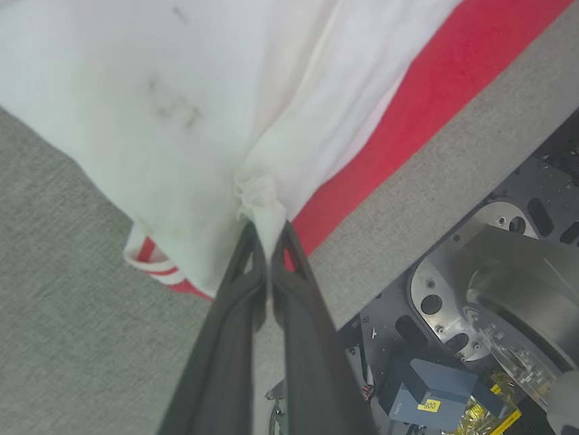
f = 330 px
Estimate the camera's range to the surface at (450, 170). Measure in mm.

Approximately 158 millimetres.

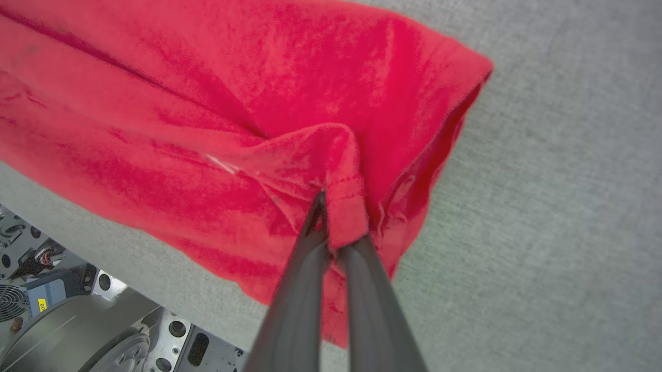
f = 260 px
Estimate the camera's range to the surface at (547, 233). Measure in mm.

Approximately 99 millimetres.

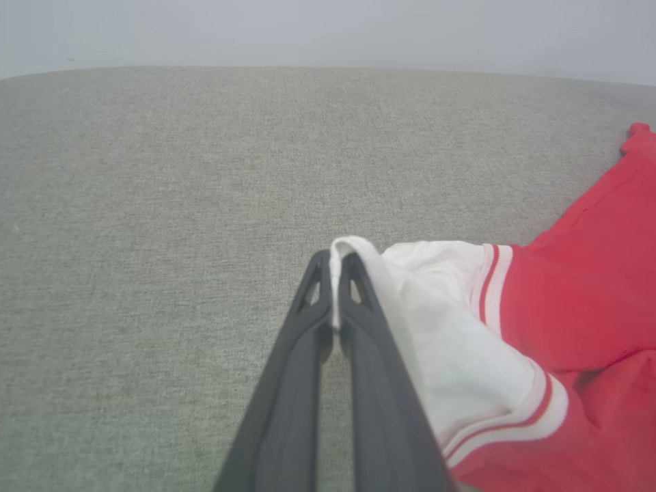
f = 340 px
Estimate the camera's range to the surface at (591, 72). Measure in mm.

Approximately 594 millimetres.

